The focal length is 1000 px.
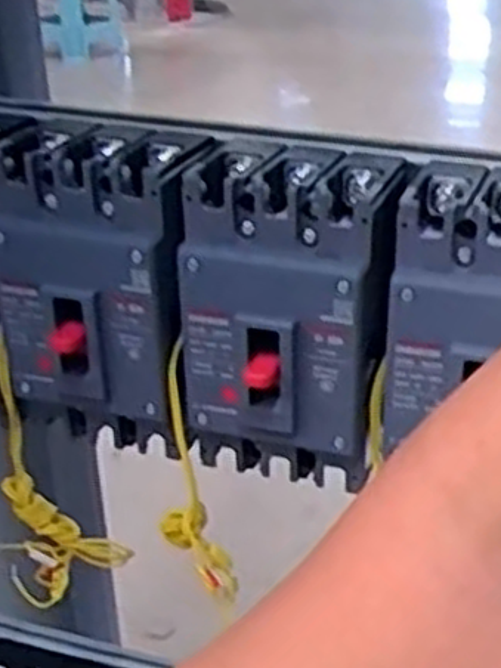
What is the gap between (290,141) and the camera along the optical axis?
428 mm

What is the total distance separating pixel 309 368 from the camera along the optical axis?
15.37 inches

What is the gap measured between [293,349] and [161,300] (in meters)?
0.058

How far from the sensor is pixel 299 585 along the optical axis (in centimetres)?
24.2

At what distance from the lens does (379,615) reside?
0.217 m

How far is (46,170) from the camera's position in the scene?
41.4 cm

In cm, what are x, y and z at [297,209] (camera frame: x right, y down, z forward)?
(1.8, -4.6, 38.0)

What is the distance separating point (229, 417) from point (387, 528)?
7.26 inches

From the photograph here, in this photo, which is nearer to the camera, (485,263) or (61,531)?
(485,263)

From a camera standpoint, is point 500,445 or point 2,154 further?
point 2,154

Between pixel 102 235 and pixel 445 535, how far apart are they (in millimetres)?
229

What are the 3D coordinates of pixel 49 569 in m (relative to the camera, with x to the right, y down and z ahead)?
(-0.100, 0.117, 0.501)

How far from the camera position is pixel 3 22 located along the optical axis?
660 millimetres

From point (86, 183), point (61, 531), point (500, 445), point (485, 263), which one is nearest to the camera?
point (500, 445)

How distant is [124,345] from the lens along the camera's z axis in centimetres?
41.7

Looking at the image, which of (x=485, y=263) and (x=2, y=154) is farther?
(x=2, y=154)

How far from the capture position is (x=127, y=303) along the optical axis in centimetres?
40.8

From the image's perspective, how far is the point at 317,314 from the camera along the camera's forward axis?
383 mm

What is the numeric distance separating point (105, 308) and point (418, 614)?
8.94 inches

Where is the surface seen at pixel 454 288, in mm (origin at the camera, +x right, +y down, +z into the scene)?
(75, -17, 366)

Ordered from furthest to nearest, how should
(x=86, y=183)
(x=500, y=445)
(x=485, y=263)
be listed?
(x=86, y=183)
(x=485, y=263)
(x=500, y=445)

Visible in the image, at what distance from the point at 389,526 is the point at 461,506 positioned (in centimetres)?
1.8

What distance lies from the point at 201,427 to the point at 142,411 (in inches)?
1.10
